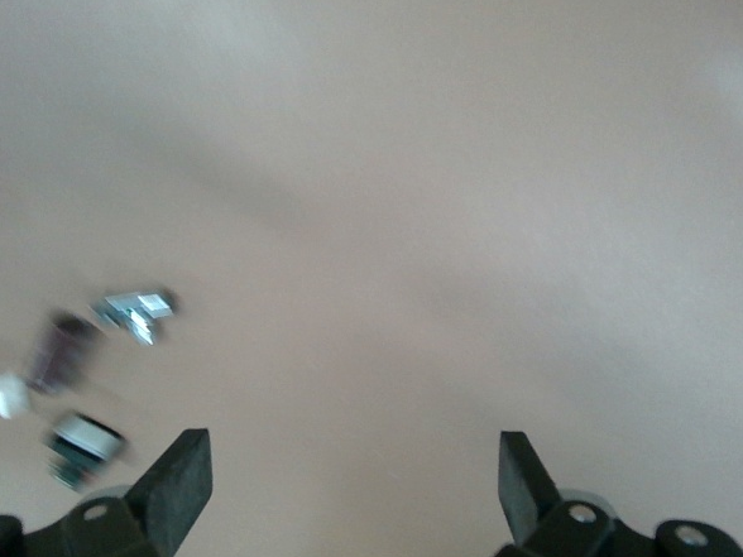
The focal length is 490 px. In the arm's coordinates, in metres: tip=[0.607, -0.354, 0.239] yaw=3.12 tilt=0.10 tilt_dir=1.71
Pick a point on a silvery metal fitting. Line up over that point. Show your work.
Silvery metal fitting: at (135, 311)
Where the gripper would land: (368, 292)
Gap right in the image ≈ -0.185 m
Gap up in the image ≈ -0.008 m
Image right, in the arm's axes = (cos(yaw), sin(yaw)) = (cos(3.12), sin(3.12)) = (-1.000, 0.022)
Image up, in the arm's axes = (-sin(yaw), cos(yaw)) = (-0.022, -1.000)
Move = gap right × image right + gap up × image up = -0.185 × (-1.000, 0.022) + (-0.008) × (-0.022, -1.000) = (0.185, 0.004) m
New position = tip + move = (0.607, -0.354) + (0.185, 0.004) = (0.792, -0.350) m
Distance to move = √(0.185² + 0.004²) = 0.185 m
Lined up before the move (within 0.02 m)? 0.185 ≥ 0.02, so no
